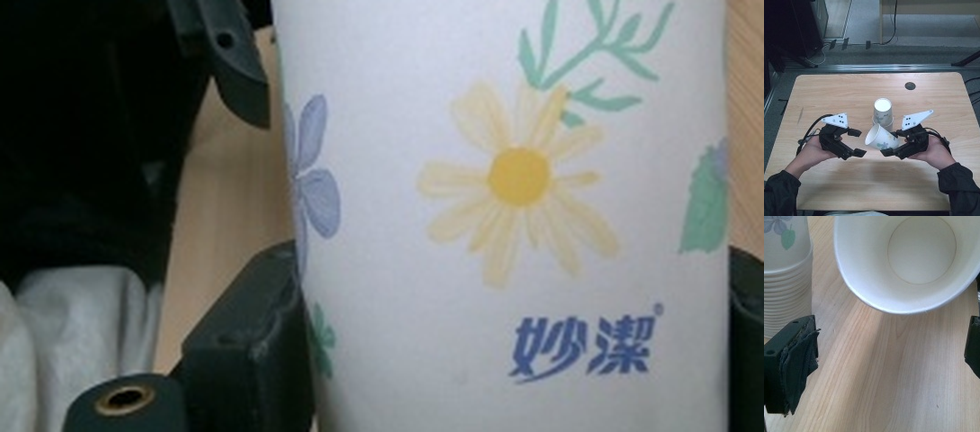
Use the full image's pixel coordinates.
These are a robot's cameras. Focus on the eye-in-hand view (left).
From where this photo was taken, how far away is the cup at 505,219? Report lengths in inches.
The depth is 2.4 inches.
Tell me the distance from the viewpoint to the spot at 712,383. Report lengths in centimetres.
Depth: 6.8 centimetres.
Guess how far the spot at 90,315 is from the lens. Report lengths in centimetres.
About 31.3 centimetres.
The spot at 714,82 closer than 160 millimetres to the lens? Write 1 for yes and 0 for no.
1
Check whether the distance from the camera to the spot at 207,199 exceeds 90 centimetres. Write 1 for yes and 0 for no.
0
